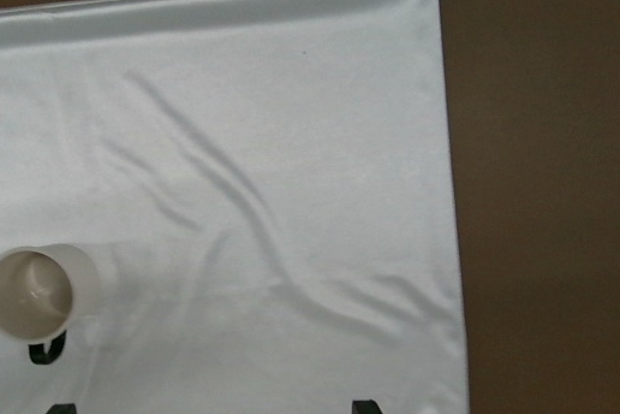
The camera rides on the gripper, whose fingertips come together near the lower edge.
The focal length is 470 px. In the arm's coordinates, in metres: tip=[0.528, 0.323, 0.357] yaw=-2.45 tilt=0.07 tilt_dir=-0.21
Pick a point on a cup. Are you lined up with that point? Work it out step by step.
Cup: at (37, 288)
Where the gripper would land: (248, 271)
Offset right in the image ≈ -0.240 m
Offset up in the image ≈ -0.017 m
Image right, in the arm's axes = (cos(yaw), sin(yaw)) = (cos(-2.45), sin(-2.45)) = (-0.770, -0.638)
Image up, in the arm's axes = (-sin(yaw), cos(yaw)) = (0.638, -0.770)
Move = offset right * image right + offset up * image up = -0.240 * (-0.770, -0.638) + (-0.017) * (0.638, -0.770) = (0.174, 0.166) m
New position = tip + move = (0.528, 0.323) + (0.174, 0.166) = (0.702, 0.489) m
Length of the move = sqrt(0.174^2 + 0.166^2) = 0.240 m
Lined up (within 0.02 m)? 0.240 >= 0.02, so no
